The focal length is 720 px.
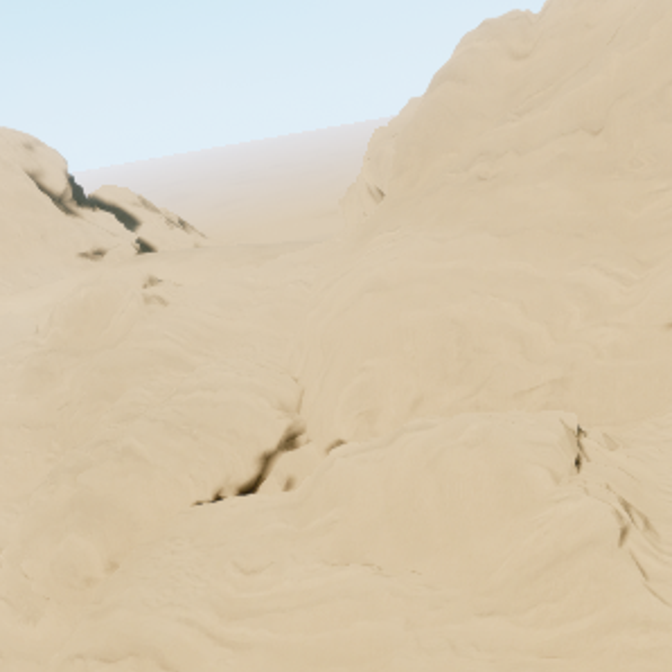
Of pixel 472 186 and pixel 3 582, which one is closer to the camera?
pixel 472 186

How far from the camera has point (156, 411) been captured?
28.3m

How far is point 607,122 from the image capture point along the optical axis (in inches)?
1077

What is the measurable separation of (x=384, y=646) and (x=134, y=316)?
24.9m

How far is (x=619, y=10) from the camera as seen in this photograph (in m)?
29.6

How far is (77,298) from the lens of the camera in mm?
41118

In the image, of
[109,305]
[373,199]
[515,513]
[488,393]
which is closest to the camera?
[515,513]

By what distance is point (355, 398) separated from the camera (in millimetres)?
26204

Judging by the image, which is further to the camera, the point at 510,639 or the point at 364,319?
the point at 364,319

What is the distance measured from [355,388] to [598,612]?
12823 mm

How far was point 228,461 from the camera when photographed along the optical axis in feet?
86.0

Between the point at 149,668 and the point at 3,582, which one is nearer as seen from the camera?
the point at 149,668

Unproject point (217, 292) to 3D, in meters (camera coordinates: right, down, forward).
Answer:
(-6.81, -2.33, 40.54)

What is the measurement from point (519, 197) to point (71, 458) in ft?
70.1

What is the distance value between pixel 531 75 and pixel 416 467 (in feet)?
62.0

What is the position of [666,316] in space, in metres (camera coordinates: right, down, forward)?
(9.61, -0.41, 22.86)

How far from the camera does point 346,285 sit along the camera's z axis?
93.2 feet

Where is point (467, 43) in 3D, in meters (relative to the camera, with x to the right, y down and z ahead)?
(5.22, -11.88, 32.28)

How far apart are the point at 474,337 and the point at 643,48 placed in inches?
450

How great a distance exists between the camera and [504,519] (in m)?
17.5

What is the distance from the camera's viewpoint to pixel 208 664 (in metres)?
19.0

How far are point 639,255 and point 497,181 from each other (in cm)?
611

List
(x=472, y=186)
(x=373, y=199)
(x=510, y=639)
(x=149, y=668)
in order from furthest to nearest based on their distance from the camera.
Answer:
(x=373, y=199)
(x=472, y=186)
(x=149, y=668)
(x=510, y=639)
